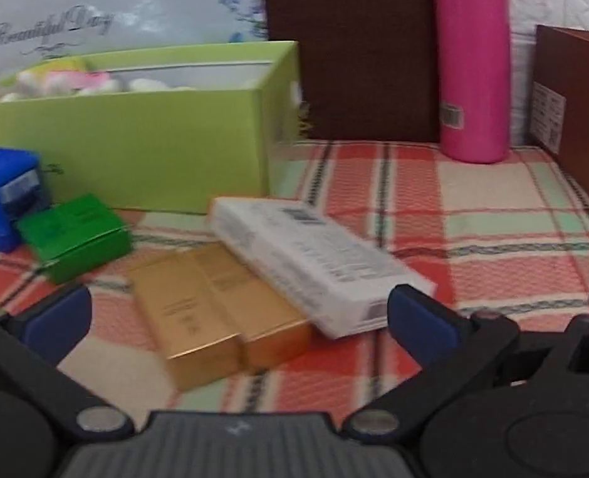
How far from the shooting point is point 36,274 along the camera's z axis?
0.262 m

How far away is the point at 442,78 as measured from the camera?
0.365 m

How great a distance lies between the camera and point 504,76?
0.336m

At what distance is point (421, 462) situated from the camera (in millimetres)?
53

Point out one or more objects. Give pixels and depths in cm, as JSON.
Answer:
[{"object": "gold boxes", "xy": [221, 318], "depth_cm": 20.3}]

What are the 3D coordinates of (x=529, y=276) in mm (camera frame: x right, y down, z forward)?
(135, 25, 244)

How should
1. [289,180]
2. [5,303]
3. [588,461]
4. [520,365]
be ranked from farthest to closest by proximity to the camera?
[289,180] → [5,303] → [520,365] → [588,461]

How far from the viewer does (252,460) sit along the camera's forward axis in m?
0.054

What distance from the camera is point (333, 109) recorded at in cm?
42.7

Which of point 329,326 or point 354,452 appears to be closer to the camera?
point 354,452

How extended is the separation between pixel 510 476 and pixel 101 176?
320 millimetres

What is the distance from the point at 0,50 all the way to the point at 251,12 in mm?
309

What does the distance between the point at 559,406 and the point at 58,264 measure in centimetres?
26.1

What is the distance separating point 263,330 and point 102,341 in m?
0.086

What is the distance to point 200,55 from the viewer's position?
406 millimetres

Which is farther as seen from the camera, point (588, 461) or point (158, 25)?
point (158, 25)

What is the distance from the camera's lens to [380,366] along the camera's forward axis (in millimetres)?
206

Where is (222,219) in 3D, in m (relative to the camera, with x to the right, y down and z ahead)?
(-0.039, -0.011, 0.252)
